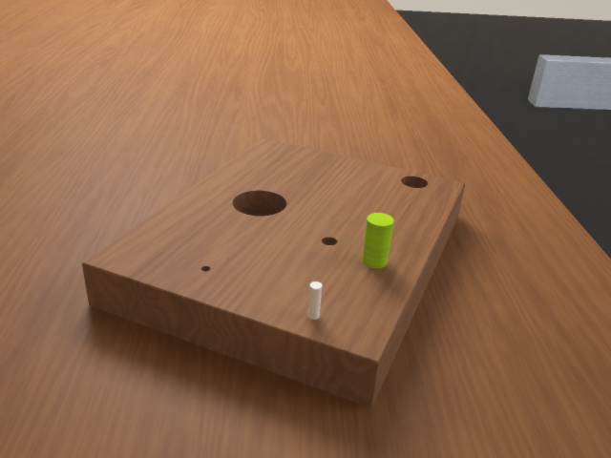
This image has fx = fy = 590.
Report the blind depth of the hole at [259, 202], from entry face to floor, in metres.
0.015 meters
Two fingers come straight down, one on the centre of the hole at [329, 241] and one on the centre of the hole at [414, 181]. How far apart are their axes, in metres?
0.090 meters
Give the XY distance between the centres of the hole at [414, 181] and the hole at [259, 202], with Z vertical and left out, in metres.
0.098 meters
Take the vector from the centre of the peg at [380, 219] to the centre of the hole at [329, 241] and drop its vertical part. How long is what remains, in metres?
0.026 meters
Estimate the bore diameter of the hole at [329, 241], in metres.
0.008 meters
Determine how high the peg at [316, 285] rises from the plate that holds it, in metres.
0.015 meters
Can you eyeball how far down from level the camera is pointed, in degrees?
31°
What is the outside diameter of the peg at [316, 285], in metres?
0.005 meters
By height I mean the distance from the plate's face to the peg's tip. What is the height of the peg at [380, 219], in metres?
0.023 meters
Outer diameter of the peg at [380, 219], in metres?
0.012 meters
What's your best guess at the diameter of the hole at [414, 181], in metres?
0.016 meters
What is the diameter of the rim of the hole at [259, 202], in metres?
0.030 meters
